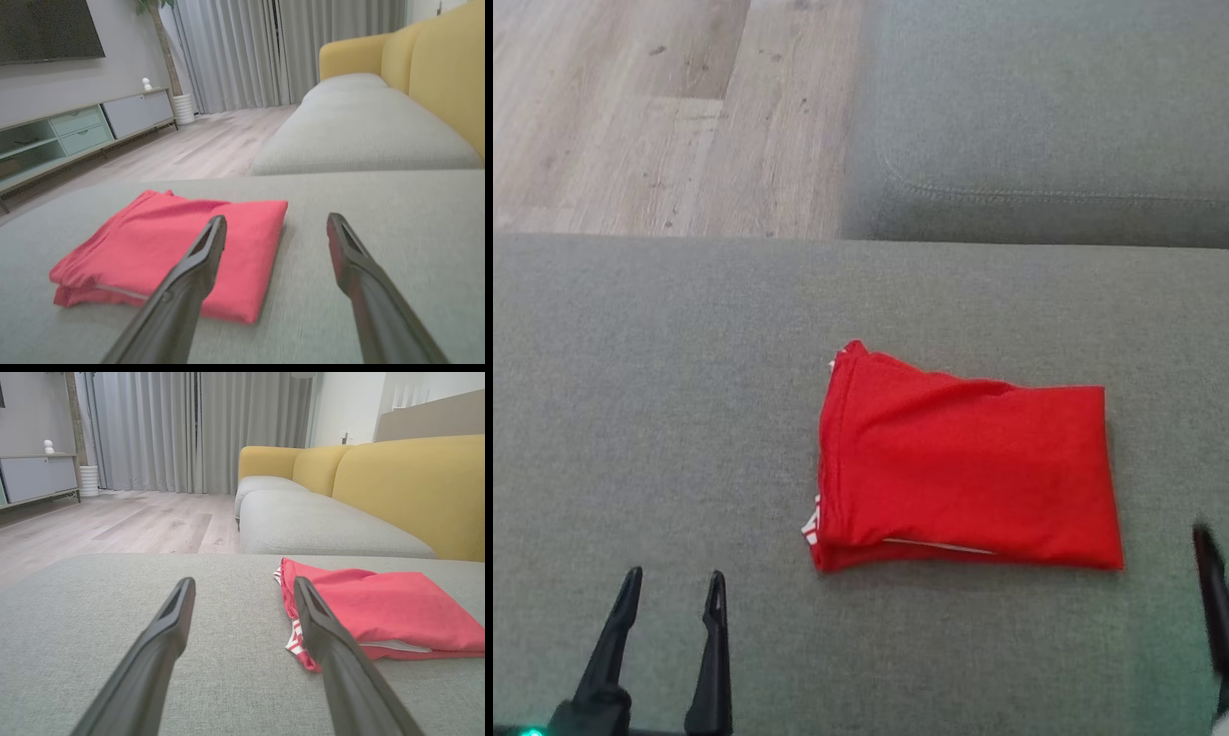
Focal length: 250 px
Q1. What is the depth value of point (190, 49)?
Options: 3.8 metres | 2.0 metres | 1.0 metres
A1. 3.8 metres

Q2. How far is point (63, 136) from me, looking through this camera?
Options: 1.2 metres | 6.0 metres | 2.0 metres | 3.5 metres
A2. 2.0 metres

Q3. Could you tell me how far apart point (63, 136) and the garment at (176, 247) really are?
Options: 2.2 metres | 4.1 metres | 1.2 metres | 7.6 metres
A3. 2.2 metres

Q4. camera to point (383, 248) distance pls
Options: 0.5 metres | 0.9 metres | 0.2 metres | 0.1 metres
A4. 0.2 metres

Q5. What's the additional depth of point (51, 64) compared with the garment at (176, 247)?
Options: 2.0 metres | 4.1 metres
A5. 2.0 metres

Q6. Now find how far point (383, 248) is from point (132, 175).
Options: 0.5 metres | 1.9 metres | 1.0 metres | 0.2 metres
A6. 1.9 metres

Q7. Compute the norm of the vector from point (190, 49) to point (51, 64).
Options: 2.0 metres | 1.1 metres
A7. 2.0 metres

